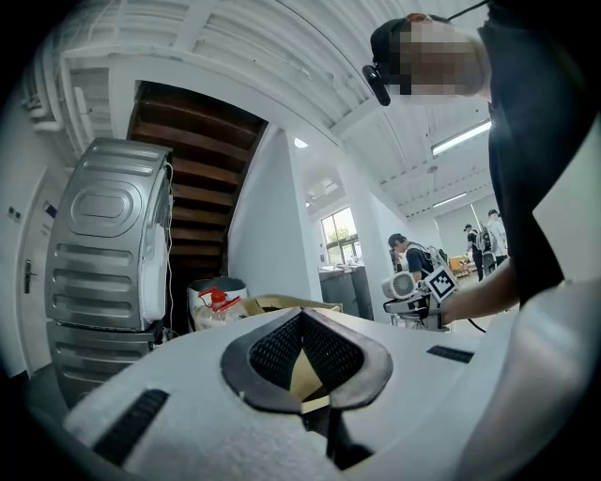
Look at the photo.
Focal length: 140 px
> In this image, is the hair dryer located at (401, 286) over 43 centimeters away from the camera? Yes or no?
no
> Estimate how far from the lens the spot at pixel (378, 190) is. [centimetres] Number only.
273
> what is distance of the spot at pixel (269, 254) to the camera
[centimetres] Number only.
119
